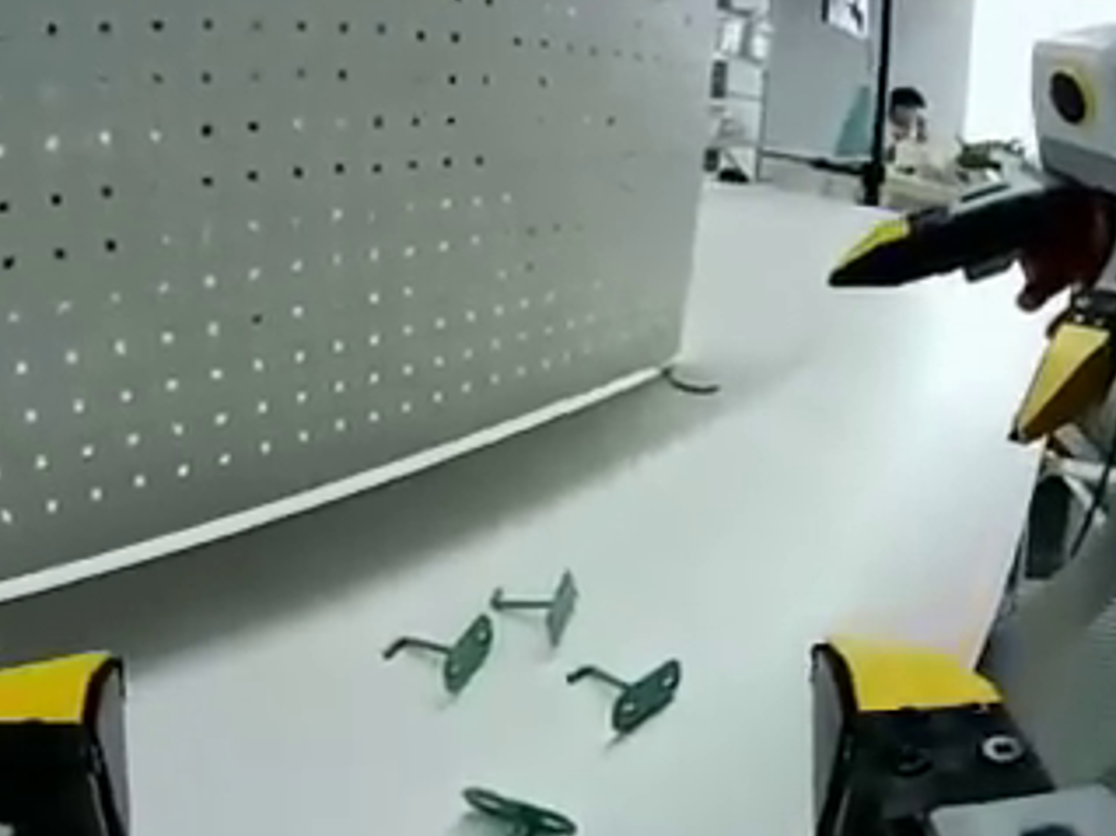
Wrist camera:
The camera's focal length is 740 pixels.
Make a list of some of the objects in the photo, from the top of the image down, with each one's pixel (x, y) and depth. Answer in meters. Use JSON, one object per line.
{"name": "green hook", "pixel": [463, 659], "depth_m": 0.311}
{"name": "green hook", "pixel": [638, 701], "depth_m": 0.285}

